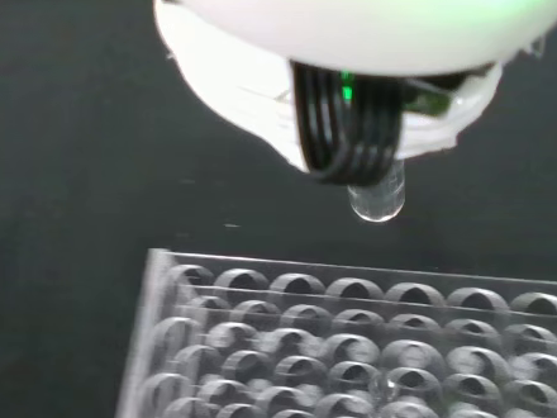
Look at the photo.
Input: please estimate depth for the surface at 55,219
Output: about 43.5 cm
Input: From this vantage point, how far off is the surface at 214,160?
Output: about 44.1 cm
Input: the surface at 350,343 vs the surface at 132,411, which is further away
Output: the surface at 350,343
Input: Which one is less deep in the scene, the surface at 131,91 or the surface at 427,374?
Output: the surface at 427,374
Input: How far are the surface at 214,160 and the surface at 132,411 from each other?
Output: about 17.5 cm
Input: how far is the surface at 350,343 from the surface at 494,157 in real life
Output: about 13.0 cm
